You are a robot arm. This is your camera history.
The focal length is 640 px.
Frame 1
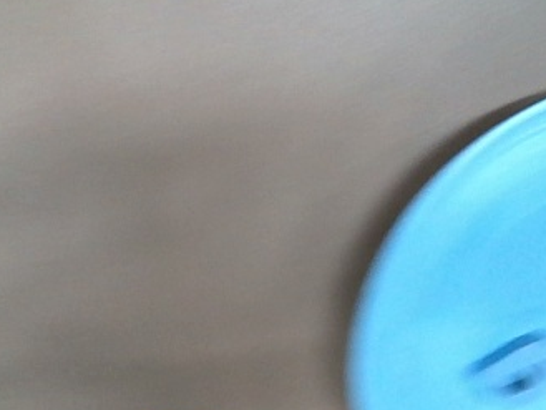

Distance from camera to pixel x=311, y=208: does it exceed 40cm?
No
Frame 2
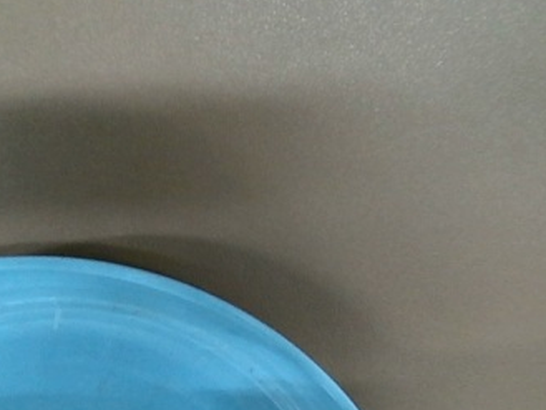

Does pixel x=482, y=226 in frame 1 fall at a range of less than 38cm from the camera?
Yes
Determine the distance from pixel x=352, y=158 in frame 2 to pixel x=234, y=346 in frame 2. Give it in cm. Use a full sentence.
A string stretched from pixel x=352, y=158 in frame 2 to pixel x=234, y=346 in frame 2 would measure 6.0cm.
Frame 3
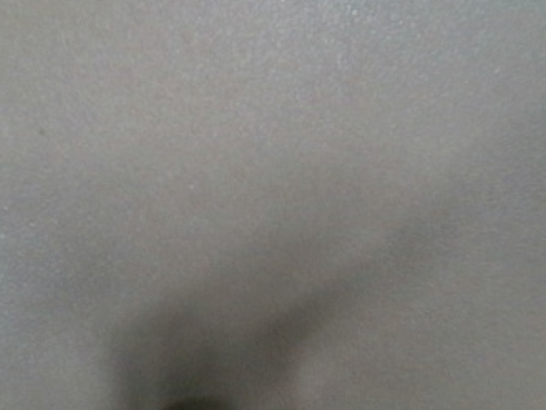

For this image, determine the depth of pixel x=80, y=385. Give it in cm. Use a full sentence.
The estimated depth of pixel x=80, y=385 from the camera is 14.9cm.
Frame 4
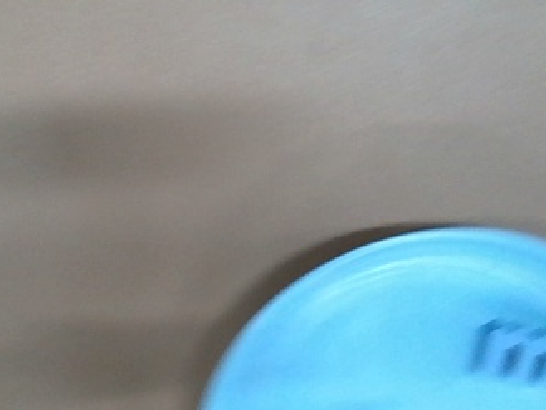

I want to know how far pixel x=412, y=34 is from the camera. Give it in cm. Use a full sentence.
In camera coordinates, pixel x=412, y=34 has a depth of 25.1cm.
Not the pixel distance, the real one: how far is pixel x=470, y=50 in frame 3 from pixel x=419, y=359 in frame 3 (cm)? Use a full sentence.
The estimated distance from pixel x=419, y=359 in frame 3 to pixel x=470, y=50 in frame 3 is 7.0cm.
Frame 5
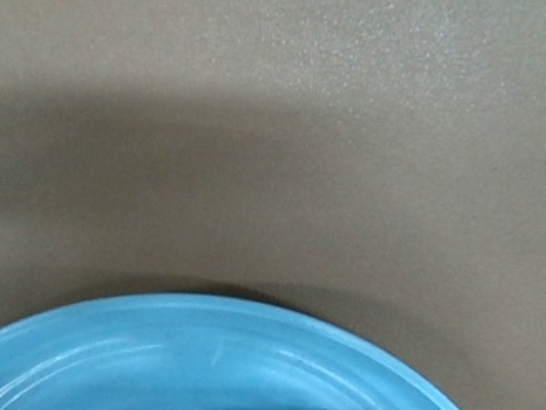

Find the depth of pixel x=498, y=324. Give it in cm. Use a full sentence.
The distance between the lens and pixel x=498, y=324 is 18.2cm.
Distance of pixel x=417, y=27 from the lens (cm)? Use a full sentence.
The distance between the lens and pixel x=417, y=27 is 16.8cm.
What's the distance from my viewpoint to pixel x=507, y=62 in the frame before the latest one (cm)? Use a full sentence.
The camera is separated from pixel x=507, y=62 in the frame before the latest one by 25.5cm.
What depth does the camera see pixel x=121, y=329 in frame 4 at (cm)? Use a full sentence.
The depth of pixel x=121, y=329 in frame 4 is 27.0cm.
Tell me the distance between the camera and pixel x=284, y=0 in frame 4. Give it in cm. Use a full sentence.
The camera depth at pixel x=284, y=0 in frame 4 is 24.7cm.
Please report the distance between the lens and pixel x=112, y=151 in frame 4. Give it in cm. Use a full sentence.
The camera depth at pixel x=112, y=151 in frame 4 is 25.6cm.
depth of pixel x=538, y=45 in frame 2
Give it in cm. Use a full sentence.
Relative to the camera, pixel x=538, y=45 in frame 2 sits at a depth of 17.1cm.
